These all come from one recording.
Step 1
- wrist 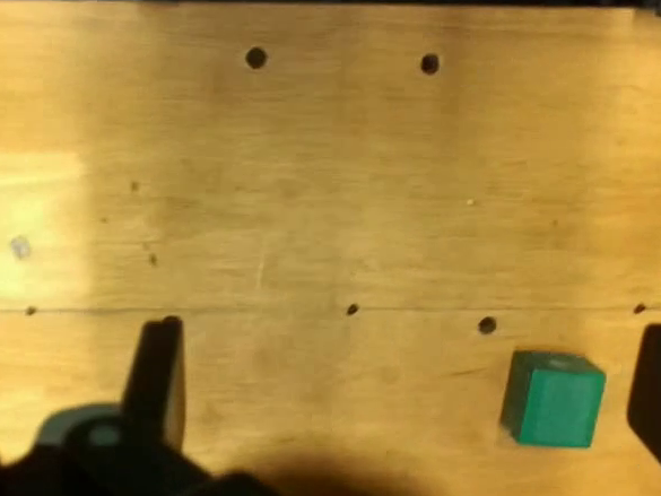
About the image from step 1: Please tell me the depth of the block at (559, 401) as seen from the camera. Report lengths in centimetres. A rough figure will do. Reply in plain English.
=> 41 cm.
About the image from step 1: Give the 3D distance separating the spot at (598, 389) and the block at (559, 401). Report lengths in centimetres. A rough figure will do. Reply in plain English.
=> Around 2 cm, point to point.
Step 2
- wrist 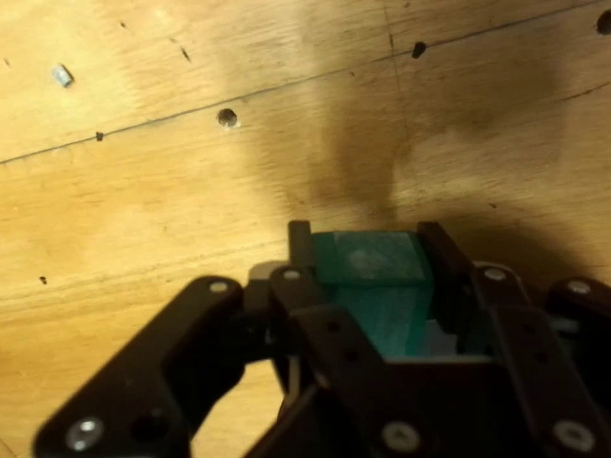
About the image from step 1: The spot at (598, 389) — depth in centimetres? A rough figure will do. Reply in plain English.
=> Roughly 41 cm.
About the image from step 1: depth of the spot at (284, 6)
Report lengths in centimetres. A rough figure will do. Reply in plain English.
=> The camera is 39 cm from the spot at (284, 6).
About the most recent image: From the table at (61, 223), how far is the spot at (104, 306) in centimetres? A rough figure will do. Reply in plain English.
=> It's about 6 cm.
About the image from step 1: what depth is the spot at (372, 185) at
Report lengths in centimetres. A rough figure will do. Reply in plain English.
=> Around 40 cm.
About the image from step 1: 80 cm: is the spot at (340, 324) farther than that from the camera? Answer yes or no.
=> no
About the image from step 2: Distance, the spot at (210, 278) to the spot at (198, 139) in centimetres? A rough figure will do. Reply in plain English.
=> 13 cm
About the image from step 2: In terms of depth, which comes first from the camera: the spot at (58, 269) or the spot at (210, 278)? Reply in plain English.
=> The spot at (210, 278) is closer to the camera.
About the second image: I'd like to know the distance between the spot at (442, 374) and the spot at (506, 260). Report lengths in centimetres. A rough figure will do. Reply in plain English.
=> They're about 16 cm apart.
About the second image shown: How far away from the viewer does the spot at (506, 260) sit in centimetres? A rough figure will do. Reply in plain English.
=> It's about 24 cm away.
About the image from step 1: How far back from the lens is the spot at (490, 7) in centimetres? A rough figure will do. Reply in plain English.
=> The depth is 40 cm.
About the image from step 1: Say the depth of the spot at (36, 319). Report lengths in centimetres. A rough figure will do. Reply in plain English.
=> Roughly 40 cm.
